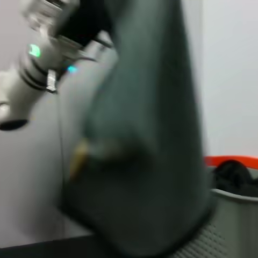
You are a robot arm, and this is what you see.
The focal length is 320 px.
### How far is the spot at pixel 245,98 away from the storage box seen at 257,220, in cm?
43 centimeters.

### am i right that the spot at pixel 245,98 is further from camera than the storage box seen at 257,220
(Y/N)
Y.

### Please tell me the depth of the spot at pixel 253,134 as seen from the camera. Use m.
0.71 meters.

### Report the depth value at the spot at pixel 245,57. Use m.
0.74 meters.

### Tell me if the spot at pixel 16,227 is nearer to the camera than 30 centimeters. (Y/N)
N.

